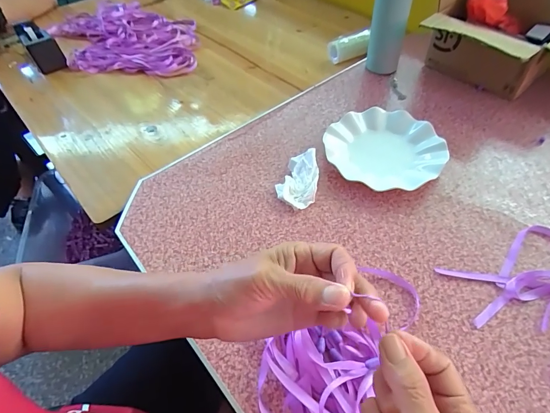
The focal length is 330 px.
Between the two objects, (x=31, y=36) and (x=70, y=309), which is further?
(x=31, y=36)

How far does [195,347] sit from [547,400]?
1.180ft

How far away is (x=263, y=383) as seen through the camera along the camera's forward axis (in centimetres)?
33.4

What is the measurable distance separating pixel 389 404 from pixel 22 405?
25.2cm

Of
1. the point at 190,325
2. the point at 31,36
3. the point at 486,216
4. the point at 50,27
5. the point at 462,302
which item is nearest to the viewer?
the point at 190,325

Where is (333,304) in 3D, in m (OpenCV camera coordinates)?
(0.041, 0.067, 0.225)

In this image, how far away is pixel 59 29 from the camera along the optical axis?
0.915m

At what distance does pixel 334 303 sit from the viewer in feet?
0.736

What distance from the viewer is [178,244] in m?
0.455

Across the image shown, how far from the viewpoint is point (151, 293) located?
29.5 cm

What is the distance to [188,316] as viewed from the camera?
0.271 m

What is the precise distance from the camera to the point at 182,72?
77.7 centimetres

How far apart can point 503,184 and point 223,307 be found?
1.481 feet

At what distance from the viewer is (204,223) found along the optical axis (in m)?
0.475

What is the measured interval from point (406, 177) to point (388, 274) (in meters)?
0.156

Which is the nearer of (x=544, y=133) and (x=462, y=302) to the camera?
(x=462, y=302)

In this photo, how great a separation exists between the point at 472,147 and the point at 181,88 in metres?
0.594

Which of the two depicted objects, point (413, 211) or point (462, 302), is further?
point (413, 211)

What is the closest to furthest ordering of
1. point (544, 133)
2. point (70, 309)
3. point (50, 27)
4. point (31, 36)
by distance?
point (70, 309)
point (544, 133)
point (31, 36)
point (50, 27)

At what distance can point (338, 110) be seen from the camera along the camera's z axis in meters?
0.611

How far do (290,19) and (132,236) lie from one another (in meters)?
0.778

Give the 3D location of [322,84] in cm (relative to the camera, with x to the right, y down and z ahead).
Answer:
(9.7, -24.6, 66.0)

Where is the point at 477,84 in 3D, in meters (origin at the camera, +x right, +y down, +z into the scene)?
(0.393, -0.236, 0.611)
